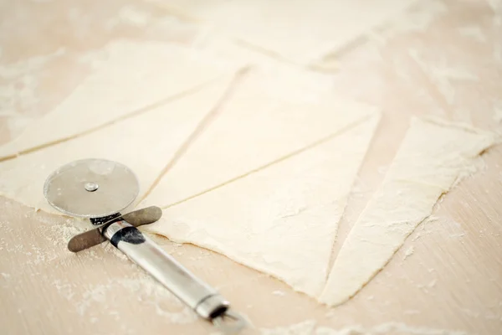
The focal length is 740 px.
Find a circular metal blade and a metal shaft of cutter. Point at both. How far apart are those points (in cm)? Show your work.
Circular metal blade: at (91, 188), depth ≈ 54.3 cm
Metal shaft of cutter: at (166, 270), depth ≈ 49.4 cm
Difference across the image ≈ 8.1 cm
Depth difference = 54.3 - 49.4 = 4.9 cm
Straight-line distance = √(difference across the image² + depth difference²) = √(8.1² + 4.9²) = 9.5 cm
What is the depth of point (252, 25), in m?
0.801
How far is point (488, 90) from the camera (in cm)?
70.0
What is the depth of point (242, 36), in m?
0.781
